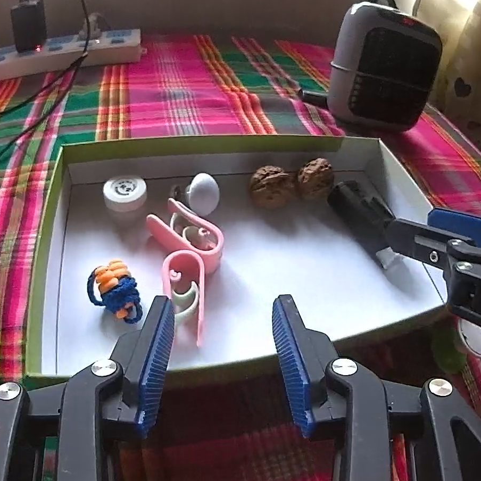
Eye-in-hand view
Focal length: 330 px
will need to grip the small white cap at 123,192, how wide is it
Use millimeters. Say it as you would aloud. twenty-six millimetres
please estimate depth for the small white cap at 123,192
Use millimeters. Say it as you would aloud. one hundred eighty-eight millimetres
